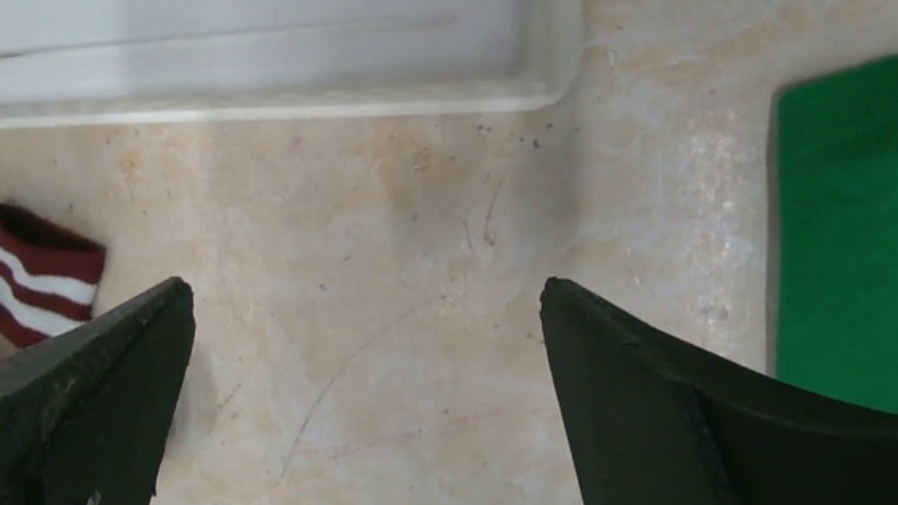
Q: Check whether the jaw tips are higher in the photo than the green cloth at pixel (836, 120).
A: No
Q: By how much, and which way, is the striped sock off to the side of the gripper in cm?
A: 16.1 left
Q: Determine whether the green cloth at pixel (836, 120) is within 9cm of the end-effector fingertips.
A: No
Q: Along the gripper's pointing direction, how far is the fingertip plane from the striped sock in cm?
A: 7.8
